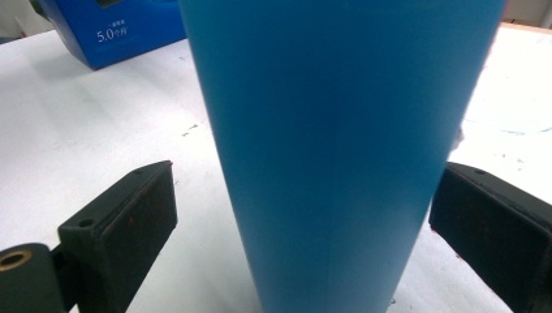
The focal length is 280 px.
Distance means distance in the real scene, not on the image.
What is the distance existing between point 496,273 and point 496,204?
0.018 m

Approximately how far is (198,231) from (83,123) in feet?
0.692

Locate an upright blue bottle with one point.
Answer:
[339, 142]

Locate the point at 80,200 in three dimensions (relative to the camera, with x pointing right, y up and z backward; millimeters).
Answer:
(-154, -34, -221)

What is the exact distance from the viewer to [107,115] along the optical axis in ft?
1.019

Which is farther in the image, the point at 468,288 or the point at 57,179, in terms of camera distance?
the point at 57,179

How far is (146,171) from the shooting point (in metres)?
0.083

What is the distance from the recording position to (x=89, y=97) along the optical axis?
348 mm

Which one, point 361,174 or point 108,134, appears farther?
point 108,134

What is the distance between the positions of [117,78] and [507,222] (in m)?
0.427

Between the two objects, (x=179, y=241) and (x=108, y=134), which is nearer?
(x=179, y=241)

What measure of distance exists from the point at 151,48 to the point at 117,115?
7.07 inches

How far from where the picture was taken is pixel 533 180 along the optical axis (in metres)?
0.196

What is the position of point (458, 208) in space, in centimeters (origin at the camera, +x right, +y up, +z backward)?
(5.4, -1.5, -8.3)

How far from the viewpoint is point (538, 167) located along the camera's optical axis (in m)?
0.204

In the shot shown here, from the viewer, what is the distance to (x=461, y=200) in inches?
3.21

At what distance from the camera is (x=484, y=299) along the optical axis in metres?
0.143

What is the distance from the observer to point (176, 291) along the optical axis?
16.1 cm
